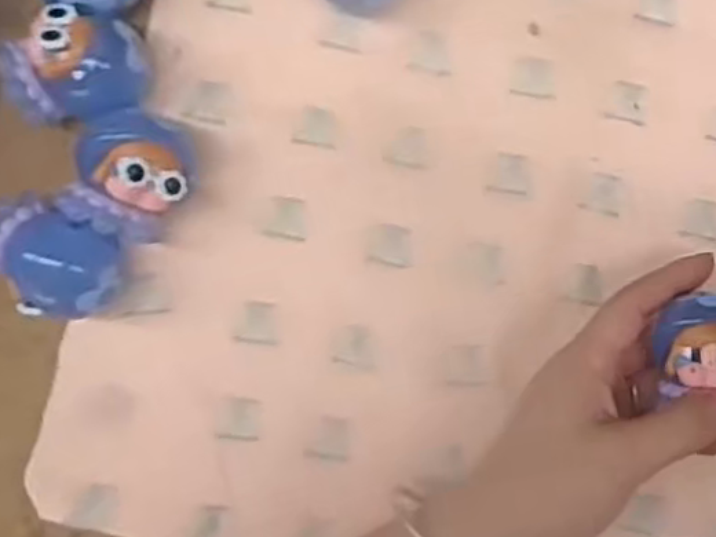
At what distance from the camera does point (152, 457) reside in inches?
15.06

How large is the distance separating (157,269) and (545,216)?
16.5 cm

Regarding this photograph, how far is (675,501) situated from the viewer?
0.350 meters

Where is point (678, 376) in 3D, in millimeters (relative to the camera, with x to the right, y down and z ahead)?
(120, 41, 300)

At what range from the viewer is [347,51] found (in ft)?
1.279

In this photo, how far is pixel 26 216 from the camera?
0.370 m

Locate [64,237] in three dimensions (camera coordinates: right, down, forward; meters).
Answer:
(-0.108, -0.011, 0.368)

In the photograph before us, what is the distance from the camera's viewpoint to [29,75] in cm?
37.3

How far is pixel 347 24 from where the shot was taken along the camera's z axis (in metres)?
0.390

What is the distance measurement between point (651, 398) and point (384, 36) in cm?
19.9

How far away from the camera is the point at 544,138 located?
0.368m

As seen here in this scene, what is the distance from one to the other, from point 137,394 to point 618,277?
0.209 metres

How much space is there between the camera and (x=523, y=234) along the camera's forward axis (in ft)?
1.204

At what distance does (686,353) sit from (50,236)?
24.9 centimetres

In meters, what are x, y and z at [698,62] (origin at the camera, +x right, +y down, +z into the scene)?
(0.153, -0.094, 0.361)

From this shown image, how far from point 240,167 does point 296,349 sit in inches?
3.24

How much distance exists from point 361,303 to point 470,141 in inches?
3.37

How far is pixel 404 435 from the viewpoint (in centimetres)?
36.4
